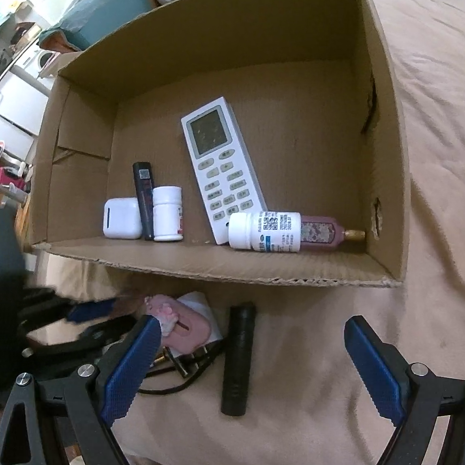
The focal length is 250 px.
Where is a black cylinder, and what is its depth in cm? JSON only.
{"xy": [239, 359], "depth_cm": 16.8}
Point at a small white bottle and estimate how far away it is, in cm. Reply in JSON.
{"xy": [167, 213], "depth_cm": 20.0}
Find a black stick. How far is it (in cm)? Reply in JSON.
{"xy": [144, 197], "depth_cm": 21.4}
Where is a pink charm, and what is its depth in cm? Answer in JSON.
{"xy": [183, 322], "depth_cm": 15.9}
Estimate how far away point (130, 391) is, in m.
0.07
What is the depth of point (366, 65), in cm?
11.5
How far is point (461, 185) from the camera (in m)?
0.16
